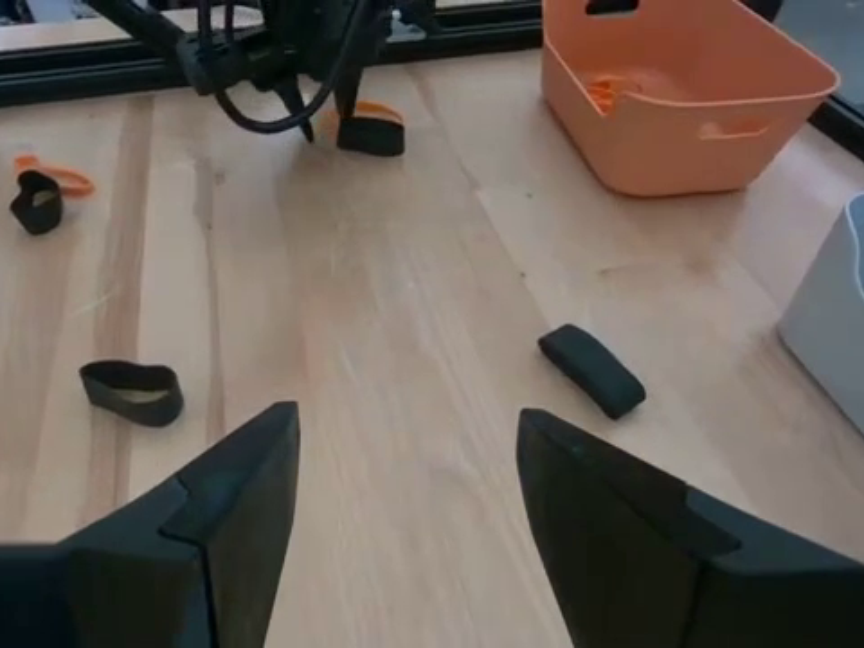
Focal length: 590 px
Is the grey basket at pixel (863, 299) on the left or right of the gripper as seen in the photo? Right.
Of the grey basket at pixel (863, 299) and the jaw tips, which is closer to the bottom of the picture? The jaw tips.
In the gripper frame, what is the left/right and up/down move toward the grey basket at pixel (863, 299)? Right 22.3 centimeters, down 2.7 centimeters.
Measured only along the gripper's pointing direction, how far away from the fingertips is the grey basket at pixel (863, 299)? About 16.1 centimeters.
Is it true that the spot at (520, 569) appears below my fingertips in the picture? Yes.
